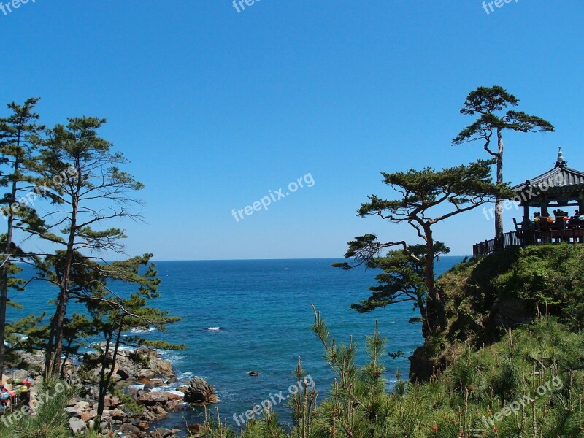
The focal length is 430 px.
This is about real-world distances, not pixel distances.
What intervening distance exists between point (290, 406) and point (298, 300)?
65.6 metres

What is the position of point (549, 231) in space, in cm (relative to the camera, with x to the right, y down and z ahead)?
(998, 50, 1652)

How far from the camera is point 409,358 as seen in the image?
18016mm

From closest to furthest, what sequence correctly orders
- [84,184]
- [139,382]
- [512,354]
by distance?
[512,354]
[84,184]
[139,382]

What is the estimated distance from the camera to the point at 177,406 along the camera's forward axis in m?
23.7

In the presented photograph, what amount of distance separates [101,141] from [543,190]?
16873 mm

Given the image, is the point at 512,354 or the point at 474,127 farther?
the point at 474,127

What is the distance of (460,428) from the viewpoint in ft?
13.9

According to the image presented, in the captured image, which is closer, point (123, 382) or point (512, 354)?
point (512, 354)

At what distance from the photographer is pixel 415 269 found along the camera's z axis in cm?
1888

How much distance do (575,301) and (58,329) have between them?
16.8 m

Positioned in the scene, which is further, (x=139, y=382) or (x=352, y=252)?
(x=139, y=382)

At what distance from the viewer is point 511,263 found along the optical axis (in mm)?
17062

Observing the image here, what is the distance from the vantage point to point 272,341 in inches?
1537

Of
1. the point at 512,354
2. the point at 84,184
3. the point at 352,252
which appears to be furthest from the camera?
the point at 352,252

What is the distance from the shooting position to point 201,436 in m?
5.78

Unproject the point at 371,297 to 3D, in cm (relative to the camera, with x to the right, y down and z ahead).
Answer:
(336, 332, 1803)

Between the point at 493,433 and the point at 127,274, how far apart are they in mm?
14107

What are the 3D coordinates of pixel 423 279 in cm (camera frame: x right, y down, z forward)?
(550, 253, 1786)

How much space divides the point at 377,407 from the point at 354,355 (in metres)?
0.61

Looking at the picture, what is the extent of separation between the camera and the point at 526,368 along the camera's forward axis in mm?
5738

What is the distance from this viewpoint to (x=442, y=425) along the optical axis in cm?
443

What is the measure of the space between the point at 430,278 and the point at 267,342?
24554 millimetres
